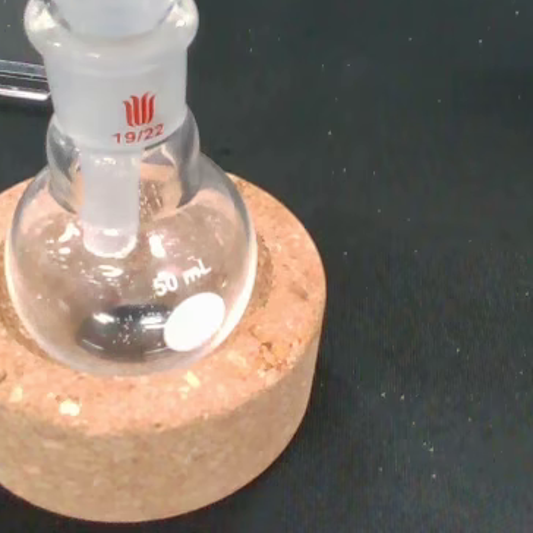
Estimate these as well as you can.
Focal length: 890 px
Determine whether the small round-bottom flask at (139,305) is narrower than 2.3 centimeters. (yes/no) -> no
